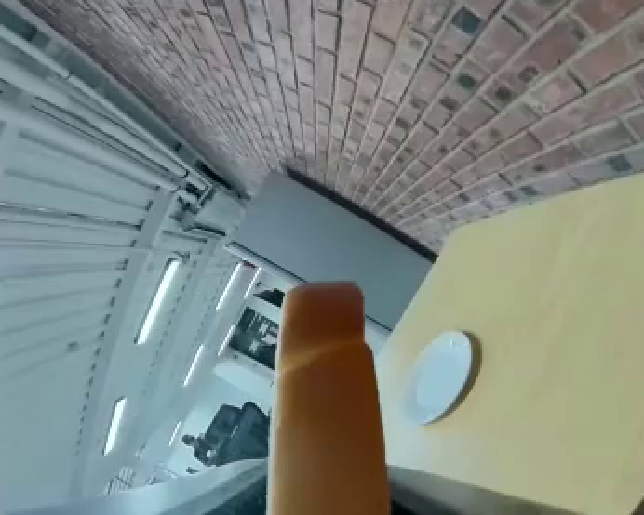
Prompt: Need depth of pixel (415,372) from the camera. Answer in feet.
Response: 1.5 ft

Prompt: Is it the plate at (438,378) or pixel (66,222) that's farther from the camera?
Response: Pixel (66,222)

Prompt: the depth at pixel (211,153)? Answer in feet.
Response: 8.4 ft

